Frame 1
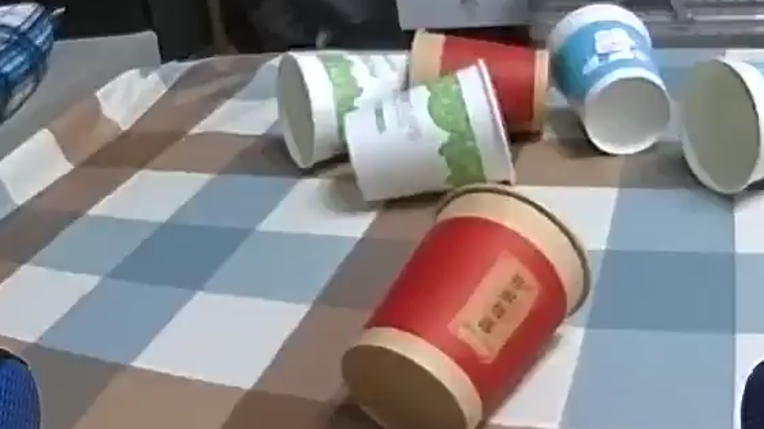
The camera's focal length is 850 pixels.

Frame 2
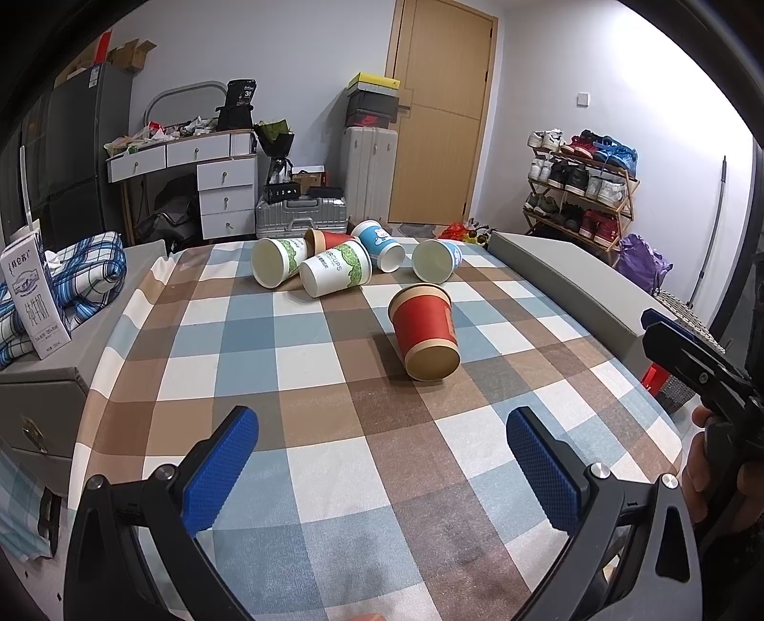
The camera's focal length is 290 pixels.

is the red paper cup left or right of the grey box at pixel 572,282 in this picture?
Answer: Left.
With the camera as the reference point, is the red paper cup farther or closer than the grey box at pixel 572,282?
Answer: Closer.
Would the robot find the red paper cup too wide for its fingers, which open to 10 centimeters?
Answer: No.
